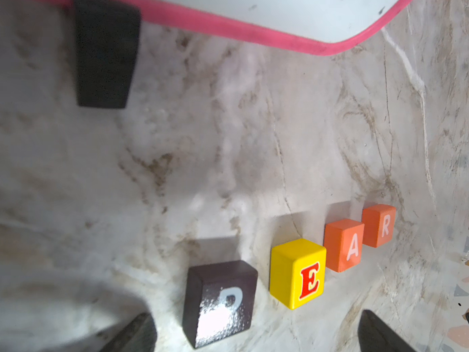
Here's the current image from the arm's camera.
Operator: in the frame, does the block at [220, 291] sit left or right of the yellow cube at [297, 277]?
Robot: left
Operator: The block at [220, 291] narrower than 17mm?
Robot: Nope
